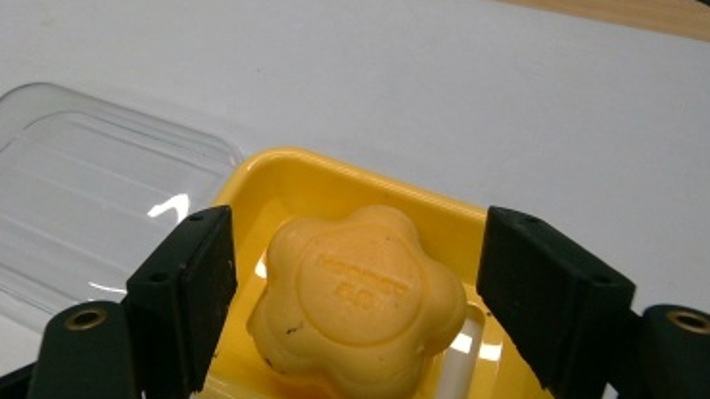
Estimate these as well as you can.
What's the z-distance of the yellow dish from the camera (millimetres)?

160

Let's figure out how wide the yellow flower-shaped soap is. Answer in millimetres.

60

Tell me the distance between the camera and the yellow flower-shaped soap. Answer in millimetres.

116

